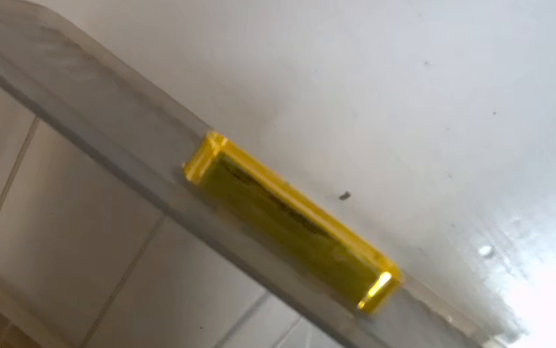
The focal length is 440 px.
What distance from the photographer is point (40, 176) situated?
15.6cm

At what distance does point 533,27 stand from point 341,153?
0.174 feet

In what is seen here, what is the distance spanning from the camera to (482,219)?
0.15m

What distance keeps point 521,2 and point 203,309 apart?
4.91 inches

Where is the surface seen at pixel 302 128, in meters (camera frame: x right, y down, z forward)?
(0.006, -0.013, 0.146)

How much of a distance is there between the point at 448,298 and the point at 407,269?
0.048 feet

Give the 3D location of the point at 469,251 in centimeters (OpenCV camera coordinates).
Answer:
(5.4, 2.3, 15.1)

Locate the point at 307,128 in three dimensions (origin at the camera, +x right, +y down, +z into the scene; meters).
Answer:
(0.007, -0.012, 0.146)

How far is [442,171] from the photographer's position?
147 millimetres

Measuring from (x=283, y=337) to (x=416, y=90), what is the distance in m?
0.09

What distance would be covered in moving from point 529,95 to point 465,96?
1.5cm

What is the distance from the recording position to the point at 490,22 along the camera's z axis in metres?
0.14

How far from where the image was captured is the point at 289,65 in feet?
0.47

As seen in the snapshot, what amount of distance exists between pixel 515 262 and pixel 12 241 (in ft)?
0.58

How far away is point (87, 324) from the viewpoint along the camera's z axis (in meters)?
0.17

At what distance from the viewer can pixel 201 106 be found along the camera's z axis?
0.15m

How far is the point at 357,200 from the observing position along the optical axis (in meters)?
0.15

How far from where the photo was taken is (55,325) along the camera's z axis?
16.9cm
